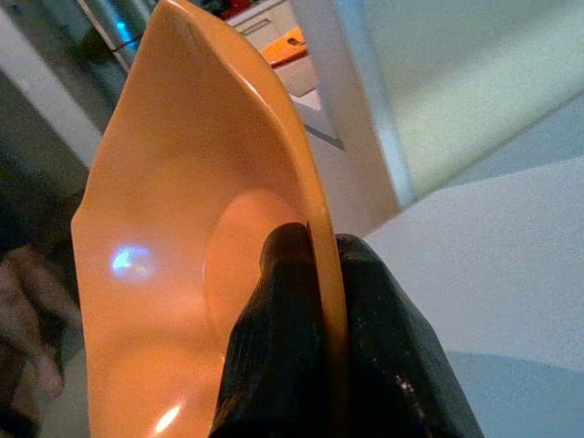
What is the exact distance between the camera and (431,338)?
62 mm

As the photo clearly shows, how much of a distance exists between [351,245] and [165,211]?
122 millimetres

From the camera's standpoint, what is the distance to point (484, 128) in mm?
370

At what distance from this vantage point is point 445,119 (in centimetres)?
34.7

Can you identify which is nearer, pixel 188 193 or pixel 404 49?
pixel 188 193

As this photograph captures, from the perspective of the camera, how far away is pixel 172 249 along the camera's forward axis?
180 mm

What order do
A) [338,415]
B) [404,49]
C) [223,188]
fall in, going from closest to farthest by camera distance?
[338,415], [223,188], [404,49]

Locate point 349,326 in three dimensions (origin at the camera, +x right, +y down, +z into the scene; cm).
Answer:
(1.0, 1.9, 6.3)

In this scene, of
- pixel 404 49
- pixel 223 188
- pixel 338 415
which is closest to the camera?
pixel 338 415

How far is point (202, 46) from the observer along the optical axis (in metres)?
0.093

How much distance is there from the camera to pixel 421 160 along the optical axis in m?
0.353

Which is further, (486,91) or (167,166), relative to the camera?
(486,91)

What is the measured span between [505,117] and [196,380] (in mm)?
375

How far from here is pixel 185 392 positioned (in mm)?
173

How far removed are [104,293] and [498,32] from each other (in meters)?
0.373

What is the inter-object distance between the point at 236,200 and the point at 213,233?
27 mm

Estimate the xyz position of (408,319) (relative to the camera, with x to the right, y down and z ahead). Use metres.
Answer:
(0.019, 0.017, 0.061)

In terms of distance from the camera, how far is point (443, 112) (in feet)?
1.125

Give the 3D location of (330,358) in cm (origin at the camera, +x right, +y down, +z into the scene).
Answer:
(0.7, 2.4, 6.1)

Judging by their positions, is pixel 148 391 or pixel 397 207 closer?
pixel 148 391

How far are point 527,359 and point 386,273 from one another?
18.8cm

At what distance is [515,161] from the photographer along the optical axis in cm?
34.1
